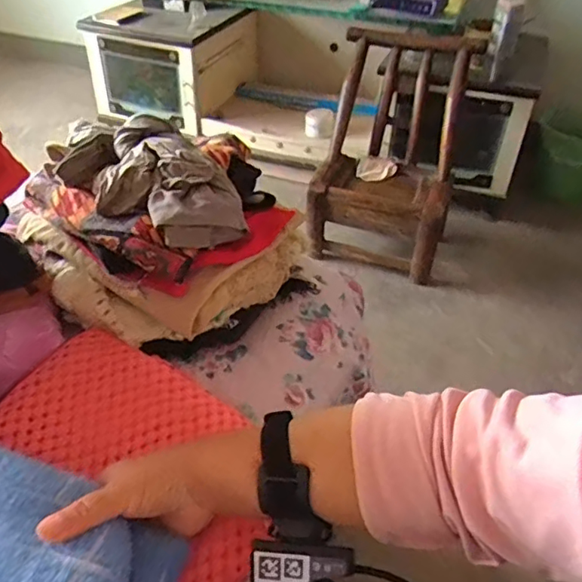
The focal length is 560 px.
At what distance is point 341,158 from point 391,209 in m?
0.234

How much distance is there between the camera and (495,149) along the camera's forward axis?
1599 mm

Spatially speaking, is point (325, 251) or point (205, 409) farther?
point (325, 251)

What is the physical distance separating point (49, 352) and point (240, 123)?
1.429 m

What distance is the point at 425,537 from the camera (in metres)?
0.356

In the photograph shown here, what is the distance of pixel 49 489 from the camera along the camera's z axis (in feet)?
1.232

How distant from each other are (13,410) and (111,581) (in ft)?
0.679

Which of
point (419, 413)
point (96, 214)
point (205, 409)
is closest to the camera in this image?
point (419, 413)

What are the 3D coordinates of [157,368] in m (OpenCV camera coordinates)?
(-0.125, 0.072, 0.524)

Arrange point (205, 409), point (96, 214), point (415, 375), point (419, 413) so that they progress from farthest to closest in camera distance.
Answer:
point (415, 375) > point (96, 214) > point (205, 409) > point (419, 413)

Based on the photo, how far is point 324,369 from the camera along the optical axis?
60.7 centimetres

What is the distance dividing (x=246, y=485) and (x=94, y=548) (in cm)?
10.2

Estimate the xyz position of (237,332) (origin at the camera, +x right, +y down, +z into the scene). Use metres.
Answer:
(-0.057, 0.045, 0.605)

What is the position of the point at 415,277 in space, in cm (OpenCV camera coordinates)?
(32.9, -3.5, 148.4)

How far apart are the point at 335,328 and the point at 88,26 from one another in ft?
5.455

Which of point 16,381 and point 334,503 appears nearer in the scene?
point 334,503

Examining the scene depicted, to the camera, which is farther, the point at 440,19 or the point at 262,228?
the point at 440,19

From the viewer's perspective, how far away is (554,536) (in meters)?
0.281

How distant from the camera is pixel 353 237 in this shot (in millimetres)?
1502

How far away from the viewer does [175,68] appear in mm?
1828

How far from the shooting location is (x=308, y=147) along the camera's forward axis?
182.4cm

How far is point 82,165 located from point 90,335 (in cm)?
18.0

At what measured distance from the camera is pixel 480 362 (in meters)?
1.284
